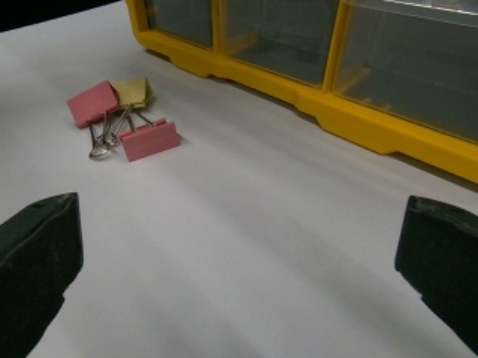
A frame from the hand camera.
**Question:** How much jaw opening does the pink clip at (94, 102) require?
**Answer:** 0.029 m

